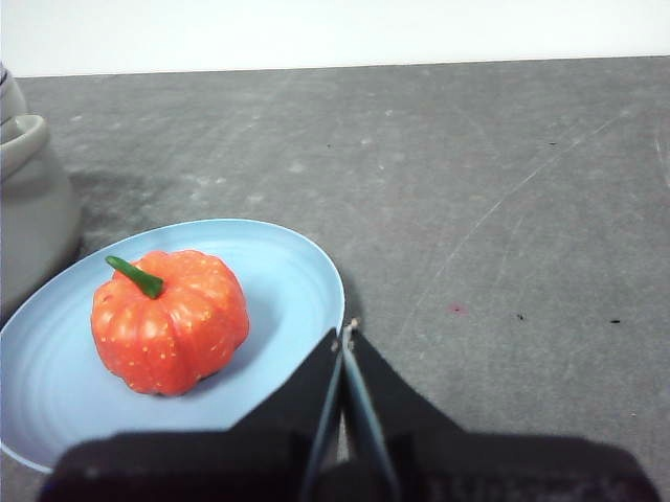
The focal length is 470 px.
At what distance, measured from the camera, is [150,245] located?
34.8 centimetres

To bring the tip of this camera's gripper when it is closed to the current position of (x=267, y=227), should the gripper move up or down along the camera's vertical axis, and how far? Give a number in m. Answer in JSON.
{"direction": "up", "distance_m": 0.042}

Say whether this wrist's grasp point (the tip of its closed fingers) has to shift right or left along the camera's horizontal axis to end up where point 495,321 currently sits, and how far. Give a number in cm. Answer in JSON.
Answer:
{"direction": "right", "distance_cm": 9.2}

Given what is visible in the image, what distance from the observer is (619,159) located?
16.88 inches

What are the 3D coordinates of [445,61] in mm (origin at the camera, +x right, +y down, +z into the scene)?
(154, -286, 717)

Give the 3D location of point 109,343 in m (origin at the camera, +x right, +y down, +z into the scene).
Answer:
(-0.115, 0.046, 0.234)

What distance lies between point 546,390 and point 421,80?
1.690ft

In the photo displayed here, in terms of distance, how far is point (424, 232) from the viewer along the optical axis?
1.197 feet

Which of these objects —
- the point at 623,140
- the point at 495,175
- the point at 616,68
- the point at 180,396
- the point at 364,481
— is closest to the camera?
the point at 364,481

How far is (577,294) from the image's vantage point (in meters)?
0.298

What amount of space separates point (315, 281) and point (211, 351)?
0.092 metres

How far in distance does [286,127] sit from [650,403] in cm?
45.2

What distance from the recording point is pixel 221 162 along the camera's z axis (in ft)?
1.632

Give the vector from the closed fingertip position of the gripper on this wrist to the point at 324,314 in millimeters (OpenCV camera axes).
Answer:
(-12, 15, 160)

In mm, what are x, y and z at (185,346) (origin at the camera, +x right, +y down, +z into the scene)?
(-78, 48, 235)

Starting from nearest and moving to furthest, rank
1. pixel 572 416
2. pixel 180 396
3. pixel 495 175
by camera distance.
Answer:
pixel 572 416 < pixel 180 396 < pixel 495 175

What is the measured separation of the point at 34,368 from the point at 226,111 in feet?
1.407

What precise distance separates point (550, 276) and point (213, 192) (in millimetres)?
300

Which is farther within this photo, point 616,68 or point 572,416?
point 616,68

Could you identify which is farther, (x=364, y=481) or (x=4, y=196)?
(x=4, y=196)

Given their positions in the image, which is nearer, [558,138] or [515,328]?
[515,328]

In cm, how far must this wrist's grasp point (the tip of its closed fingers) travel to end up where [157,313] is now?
13.7

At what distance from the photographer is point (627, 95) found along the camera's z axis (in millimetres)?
547

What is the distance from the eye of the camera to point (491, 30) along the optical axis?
68.0cm

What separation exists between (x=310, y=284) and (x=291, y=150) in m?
0.234

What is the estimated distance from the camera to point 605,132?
1.558 ft

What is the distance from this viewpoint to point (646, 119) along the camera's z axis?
1.613ft
